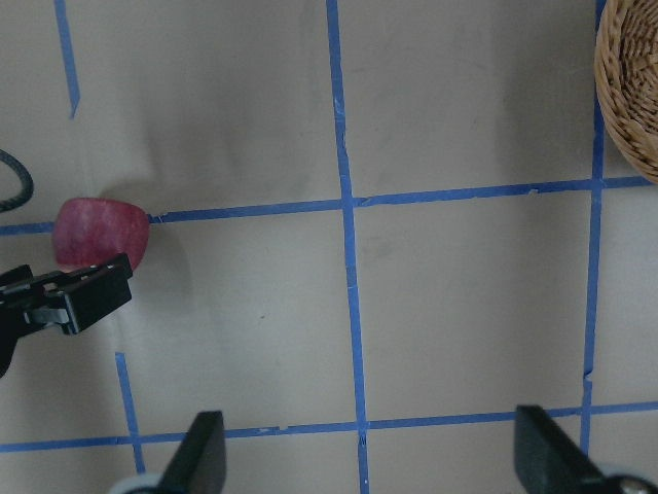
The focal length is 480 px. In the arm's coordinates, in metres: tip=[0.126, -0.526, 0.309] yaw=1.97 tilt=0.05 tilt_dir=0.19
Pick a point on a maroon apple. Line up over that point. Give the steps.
Maroon apple: at (95, 231)
Spot straight below the gripper: (348, 259)
Gap right in the picture: about -0.214 m
Gap up in the picture: about 0.041 m
Picture right, in the arm's axes = (cos(yaw), sin(yaw)) = (cos(1.97), sin(1.97)) = (-0.389, 0.921)
Picture up, in the arm's axes = (-sin(yaw), cos(yaw)) = (-0.921, -0.389)
Move = gap right * picture right + gap up * picture up = -0.214 * (-0.389, 0.921) + 0.041 * (-0.921, -0.389) = (0.045, -0.213) m
Target = tip + move = (0.126, -0.526) + (0.045, -0.213) = (0.171, -0.739) m
Length of the move = sqrt(0.045^2 + (-0.213)^2) = 0.218 m
Lined up before moving (within 0.02 m)? 0.218 >= 0.02, so no
